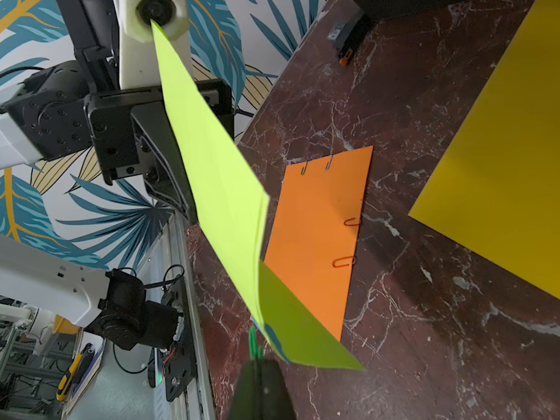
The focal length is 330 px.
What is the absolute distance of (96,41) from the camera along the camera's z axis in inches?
9.82

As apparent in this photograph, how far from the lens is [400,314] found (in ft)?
0.979

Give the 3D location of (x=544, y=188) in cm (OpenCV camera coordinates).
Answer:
(18.7, -1.5, 25.1)

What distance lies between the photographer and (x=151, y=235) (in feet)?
2.747

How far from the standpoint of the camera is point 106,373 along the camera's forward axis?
0.742 metres

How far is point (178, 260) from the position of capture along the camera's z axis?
0.687 meters

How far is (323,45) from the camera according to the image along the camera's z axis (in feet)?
1.833

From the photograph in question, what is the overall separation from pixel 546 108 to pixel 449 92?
8.8 cm

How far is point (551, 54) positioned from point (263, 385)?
0.334m

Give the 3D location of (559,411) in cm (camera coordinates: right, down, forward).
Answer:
(15.8, 10.6, 21.0)

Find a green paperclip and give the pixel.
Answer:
(254, 345)

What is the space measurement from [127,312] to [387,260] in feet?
1.196

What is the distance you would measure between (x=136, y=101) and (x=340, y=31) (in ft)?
1.256

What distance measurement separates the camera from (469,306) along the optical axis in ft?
0.860

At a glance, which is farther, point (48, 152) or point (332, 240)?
point (332, 240)

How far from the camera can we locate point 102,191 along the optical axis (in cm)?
72.8

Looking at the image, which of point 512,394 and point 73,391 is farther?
point 73,391

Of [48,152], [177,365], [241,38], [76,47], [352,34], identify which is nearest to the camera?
[76,47]
